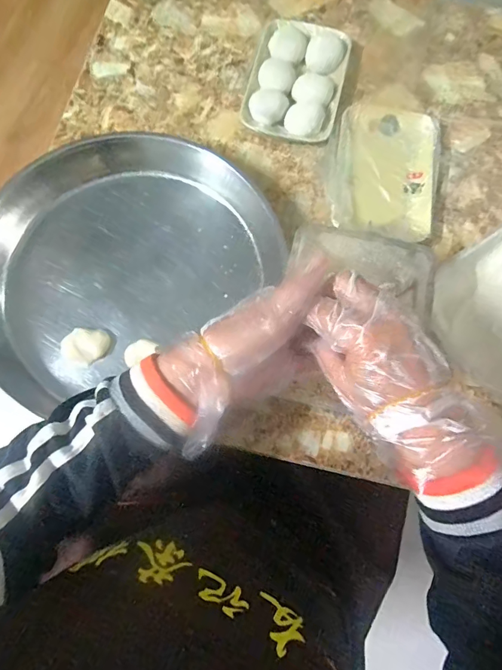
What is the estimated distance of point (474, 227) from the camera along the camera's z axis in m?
0.51

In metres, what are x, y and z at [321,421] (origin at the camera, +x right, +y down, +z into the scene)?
(0.079, 0.097, 0.446)

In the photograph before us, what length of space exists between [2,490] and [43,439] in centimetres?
4.1

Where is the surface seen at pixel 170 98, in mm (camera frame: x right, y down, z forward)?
(-111, -323, 546)

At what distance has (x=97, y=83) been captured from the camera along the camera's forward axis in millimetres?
543

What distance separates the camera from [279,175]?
20.52 inches

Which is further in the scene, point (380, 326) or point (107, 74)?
point (107, 74)

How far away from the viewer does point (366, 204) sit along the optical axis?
19.66 inches

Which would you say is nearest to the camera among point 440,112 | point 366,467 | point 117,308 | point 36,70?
point 366,467

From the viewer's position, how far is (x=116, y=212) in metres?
0.50

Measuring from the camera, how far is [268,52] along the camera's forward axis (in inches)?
21.31

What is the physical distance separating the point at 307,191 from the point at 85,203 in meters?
0.28

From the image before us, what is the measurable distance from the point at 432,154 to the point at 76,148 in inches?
17.43

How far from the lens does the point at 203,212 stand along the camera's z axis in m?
0.50

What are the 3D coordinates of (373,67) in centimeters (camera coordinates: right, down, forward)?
(17.4, -37.8, 56.4)

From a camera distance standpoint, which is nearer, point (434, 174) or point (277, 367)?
point (277, 367)

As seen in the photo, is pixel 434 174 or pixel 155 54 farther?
pixel 155 54

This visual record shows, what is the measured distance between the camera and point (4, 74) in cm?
111.6

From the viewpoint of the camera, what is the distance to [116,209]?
19.79 inches

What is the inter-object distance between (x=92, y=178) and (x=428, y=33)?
0.52 m

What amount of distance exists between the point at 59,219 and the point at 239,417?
12.88 inches

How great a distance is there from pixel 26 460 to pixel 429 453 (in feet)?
0.85

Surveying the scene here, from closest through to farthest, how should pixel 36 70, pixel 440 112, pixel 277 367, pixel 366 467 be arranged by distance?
pixel 277 367
pixel 366 467
pixel 440 112
pixel 36 70
